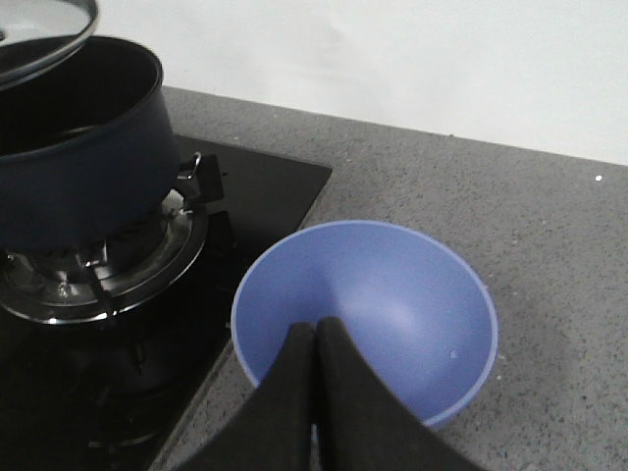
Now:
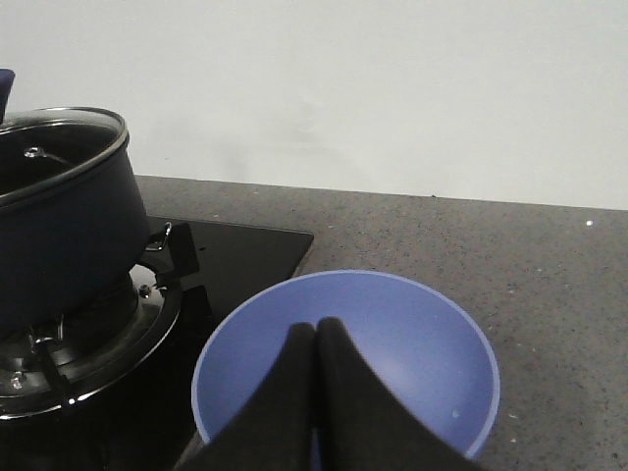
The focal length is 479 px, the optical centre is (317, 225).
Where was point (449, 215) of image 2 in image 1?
[465, 158]
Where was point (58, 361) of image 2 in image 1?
[98, 276]
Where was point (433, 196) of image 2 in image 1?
[451, 136]
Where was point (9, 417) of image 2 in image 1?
[58, 322]
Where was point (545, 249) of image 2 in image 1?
[552, 202]
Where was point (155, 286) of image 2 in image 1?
[182, 209]
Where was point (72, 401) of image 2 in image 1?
[115, 313]
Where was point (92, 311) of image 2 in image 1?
[129, 233]
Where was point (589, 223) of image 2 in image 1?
[598, 178]
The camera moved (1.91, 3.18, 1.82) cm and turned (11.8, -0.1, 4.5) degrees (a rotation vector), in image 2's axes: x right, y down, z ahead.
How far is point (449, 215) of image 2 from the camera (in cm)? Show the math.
In image 1: (465, 158)
Lens distortion: small
Without the rotation = (465, 158) rotated by (-11.8, 0.1, -4.5) degrees = (463, 246)
Parallax in y = 246 - 215 = 31 px
Pixels from centre = 246 - 225 = 21 px
Depth = (focal length * move down - pixels from centre * move ahead) / parallax = (479 * 3.18 - 21 * 1.82) / 31 = (1523.22 - 38.22) / 31 = 1485 / 31 = 47.9 cm
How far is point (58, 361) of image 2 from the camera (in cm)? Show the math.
In image 1: (98, 276)
Lens distortion: small
Without the rotation = (98, 276) rotated by (-11.8, 0.1, -4.5) degrees = (97, 398)
Parallax in x = 97 - 58 = 39 px
Pixels from centre = 97 - 317 = -220 px
Depth = (focal length * move right - pixels from centre * move ahead) / parallax = (479 * 1.91 - (-220) * 1.82) / 39 = (914.89 - (-400.4)) / 39 = 1315.29 / 39 = 33.7 cm
